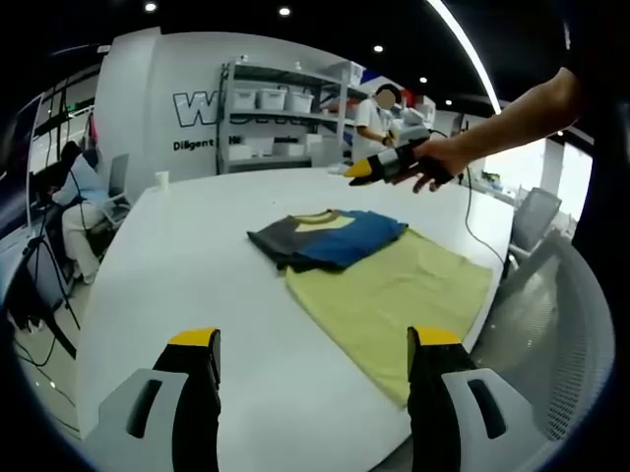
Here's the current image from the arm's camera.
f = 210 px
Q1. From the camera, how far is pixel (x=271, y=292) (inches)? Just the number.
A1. 10.6

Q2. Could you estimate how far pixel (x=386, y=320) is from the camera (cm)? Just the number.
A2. 23.6

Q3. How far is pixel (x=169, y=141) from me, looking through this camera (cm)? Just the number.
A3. 185.8

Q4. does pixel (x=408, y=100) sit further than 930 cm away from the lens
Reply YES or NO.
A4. NO

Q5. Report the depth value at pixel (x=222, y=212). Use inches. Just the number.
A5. 20.3

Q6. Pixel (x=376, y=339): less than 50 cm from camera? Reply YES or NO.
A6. YES

